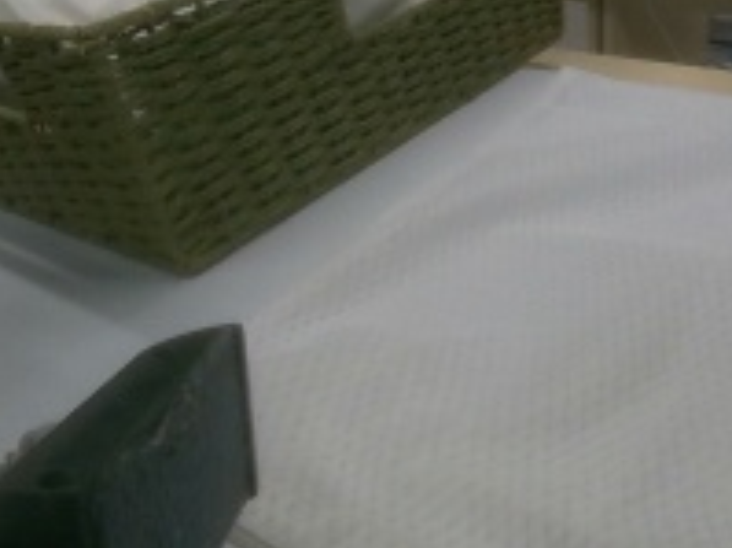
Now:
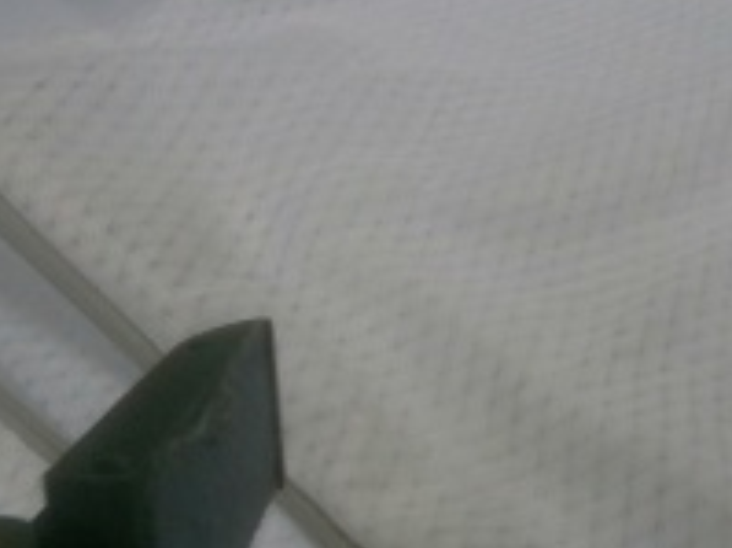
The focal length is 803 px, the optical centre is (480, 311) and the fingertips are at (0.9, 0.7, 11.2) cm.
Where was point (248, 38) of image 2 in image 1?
[304, 342]
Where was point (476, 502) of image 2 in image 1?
out of view
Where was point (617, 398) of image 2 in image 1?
[635, 529]
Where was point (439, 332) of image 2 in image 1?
[498, 514]
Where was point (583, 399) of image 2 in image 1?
[611, 535]
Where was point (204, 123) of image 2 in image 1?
[296, 406]
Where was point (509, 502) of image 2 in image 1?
out of view
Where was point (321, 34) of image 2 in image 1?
[357, 330]
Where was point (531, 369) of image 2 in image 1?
[570, 524]
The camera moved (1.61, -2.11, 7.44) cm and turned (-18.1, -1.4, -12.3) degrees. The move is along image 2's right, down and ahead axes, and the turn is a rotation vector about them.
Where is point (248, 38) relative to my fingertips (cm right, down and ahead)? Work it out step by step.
Match in image 1: (304, 342)
Lens distortion: small
With the camera's turn undone = (304, 342) rotated by (18.1, 1.4, 12.3) degrees = (342, 46)
Parallax in x = 342 - 248 = 94 px
Pixels from centre = 342 - 480 = -138 px
Depth = (focal length · move right - pixels from centre · move ahead) / parallax = (803 · 1.61 - (-138) · 7.44) / 94 = (1292.83 - (-1026.72)) / 94 = 2319.55 / 94 = 24.7 cm
Right of the camera = (x - centre x) · depth / focal length = (248 - 480) · 24.7 / 803 = -7.1 cm
Down from the camera = (y - centre y) · depth / focal length = (38 - 311) · 24.7 / 803 = -8.4 cm
From the fingertips = (right, down, depth) - fingertips = (-7.1, -8.4, 24.7) - (0.9, 0.7, 11.2) = (-8.0, -9.1, 13.5) cm
If I closed now, would that point be between the fingertips? no
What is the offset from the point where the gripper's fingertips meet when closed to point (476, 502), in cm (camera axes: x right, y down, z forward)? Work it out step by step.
Match in image 1: out of view, so can't triangulate
Depth ≈ 15.8 cm
Right of the camera = (x - centre x) · depth / focal length = (476 - 480) · 15.8 / 803 = -0.1 cm
Down from the camera = (y - centre y) · depth / focal length = (502 - 311) · 15.8 / 803 = 3.8 cm
From the fingertips = (right, down, depth) - fingertips = (-0.1, 3.8, 15.8) - (0.9, 0.7, 11.2) = (-1.0, 3.1, 4.6) cm
If I closed now, would that point be between the fingertips? no
